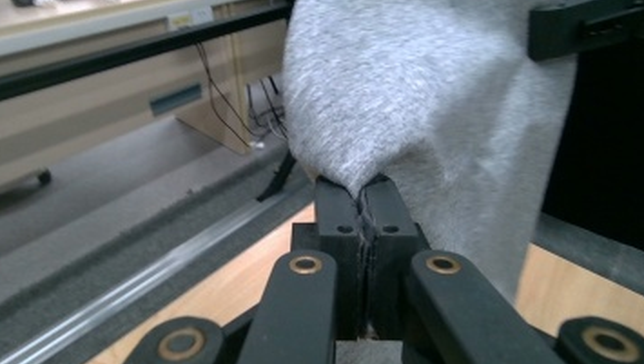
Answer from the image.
Query: I'd like the distance from the camera to the grey hat at (434, 98).
Result: roughly 14 cm
Query: Depth-wise, point (583, 154) or point (262, 267): which comes first?
Result: point (262, 267)
Query: Depth to point (138, 203), please.
Result: roughly 152 cm
Query: Can you tell me whether point (340, 86) or point (131, 125) is closer to the camera?
Result: point (340, 86)
